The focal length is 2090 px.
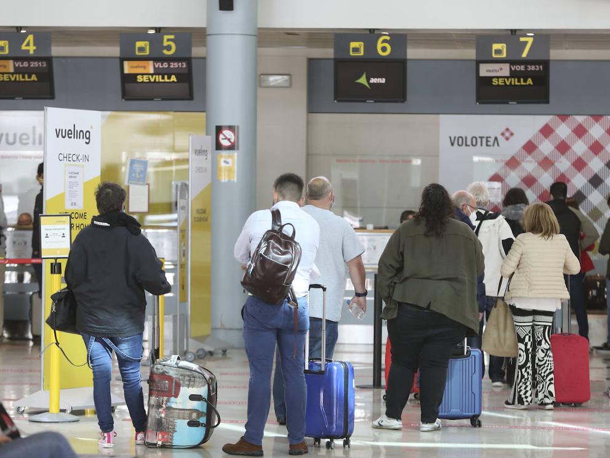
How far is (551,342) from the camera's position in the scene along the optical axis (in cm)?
1417

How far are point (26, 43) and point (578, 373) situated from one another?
8654 millimetres

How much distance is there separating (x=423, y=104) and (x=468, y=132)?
25.1 inches

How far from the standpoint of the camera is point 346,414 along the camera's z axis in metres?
11.0

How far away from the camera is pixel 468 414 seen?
12.4 meters

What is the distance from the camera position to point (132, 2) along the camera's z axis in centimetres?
2059

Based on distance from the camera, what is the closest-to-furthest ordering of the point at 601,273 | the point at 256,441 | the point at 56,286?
the point at 256,441 → the point at 56,286 → the point at 601,273

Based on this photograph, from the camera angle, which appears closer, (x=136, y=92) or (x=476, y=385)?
(x=476, y=385)

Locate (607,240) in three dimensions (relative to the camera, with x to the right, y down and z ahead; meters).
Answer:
(2.89, 0.11, 19.91)

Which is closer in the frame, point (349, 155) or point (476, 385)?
point (476, 385)

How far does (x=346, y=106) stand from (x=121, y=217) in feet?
48.8

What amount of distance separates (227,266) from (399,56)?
2.65 m

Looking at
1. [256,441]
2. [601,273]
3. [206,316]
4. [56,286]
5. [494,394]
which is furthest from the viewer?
[601,273]

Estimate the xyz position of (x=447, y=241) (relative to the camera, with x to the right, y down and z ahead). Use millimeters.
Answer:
(782, 71, 11469)

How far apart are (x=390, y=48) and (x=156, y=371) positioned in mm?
9898

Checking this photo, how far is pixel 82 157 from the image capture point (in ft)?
44.2

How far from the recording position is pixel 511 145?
2519 cm

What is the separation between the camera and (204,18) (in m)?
20.5

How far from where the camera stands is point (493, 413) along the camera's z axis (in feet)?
44.4

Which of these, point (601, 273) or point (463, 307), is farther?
point (601, 273)

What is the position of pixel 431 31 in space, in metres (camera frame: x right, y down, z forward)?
(1.27, -1.97, 20.87)

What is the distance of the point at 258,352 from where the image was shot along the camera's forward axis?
1020cm

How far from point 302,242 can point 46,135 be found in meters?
2.88
